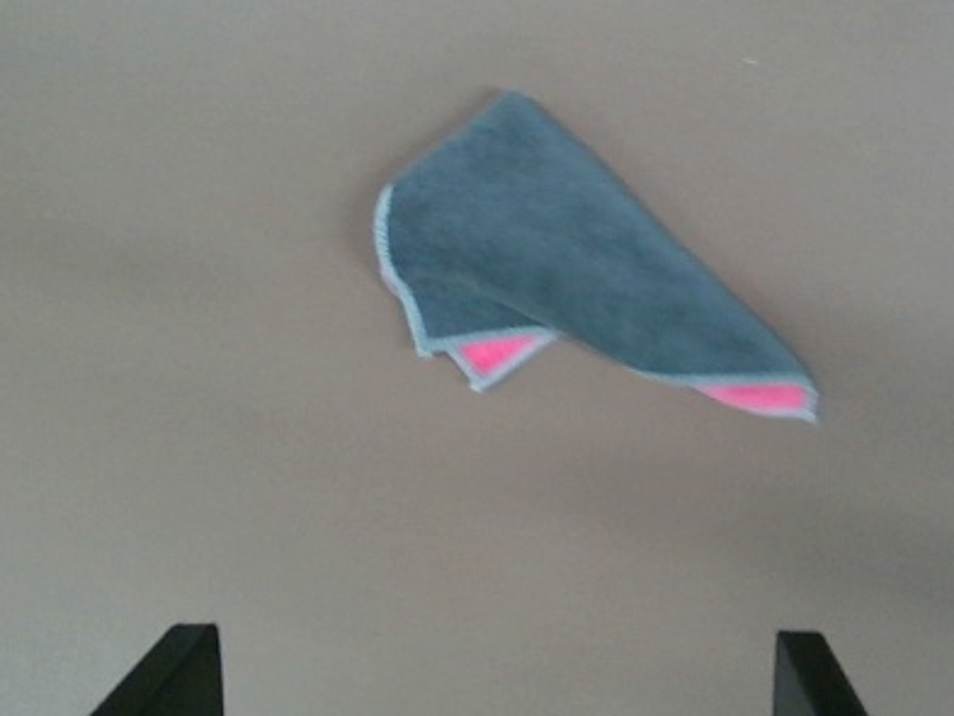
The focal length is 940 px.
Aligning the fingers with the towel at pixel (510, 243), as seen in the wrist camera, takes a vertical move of 5.6cm up.
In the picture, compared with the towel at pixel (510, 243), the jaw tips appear lower.
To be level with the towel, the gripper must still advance 30.5cm.
